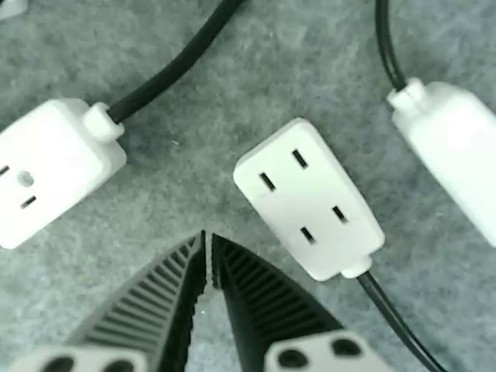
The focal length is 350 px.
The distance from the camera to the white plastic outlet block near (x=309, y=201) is 10.9 centimeters.
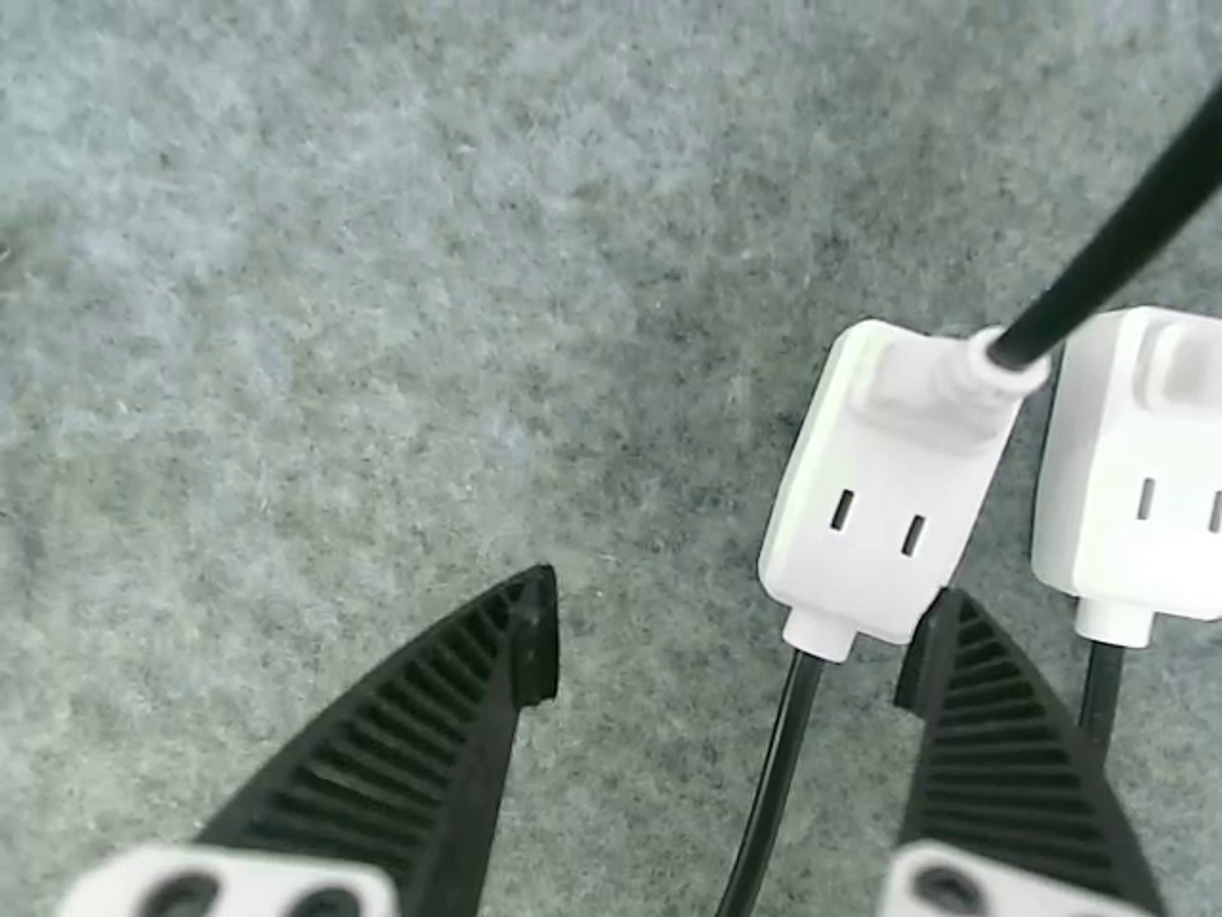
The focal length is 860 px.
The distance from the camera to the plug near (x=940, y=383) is 11.8 centimeters.
